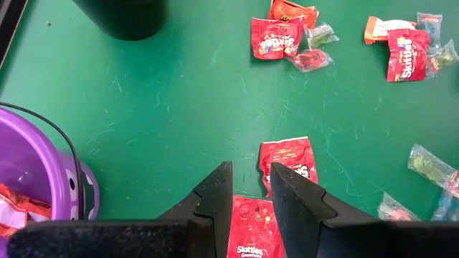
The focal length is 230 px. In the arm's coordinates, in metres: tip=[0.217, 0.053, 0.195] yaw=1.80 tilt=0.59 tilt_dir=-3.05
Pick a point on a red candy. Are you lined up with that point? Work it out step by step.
Red candy: at (409, 40)
Going straight down, the gripper lands at: (226, 181)
Error right in the picture ≈ 0.278 m
Error up in the picture ≈ 0.208 m
Picture right, in the arm's axes = (cos(yaw), sin(yaw)) = (cos(1.80), sin(1.80)) = (-0.227, 0.974)
Picture up, in the arm's axes = (-sin(yaw), cos(yaw)) = (-0.974, -0.227)
Move = error right · picture right + error up · picture up = 0.278 · (-0.227, 0.974) + 0.208 · (-0.974, -0.227) = (-0.266, 0.224) m
New position = tip + move = (0.217, 0.053) + (-0.266, 0.224) = (-0.049, 0.277) m
Distance to move = √((-0.266)² + 0.224²) = 0.348 m
Lined up (within 0.02 m)? 0.348 ≥ 0.02, so no
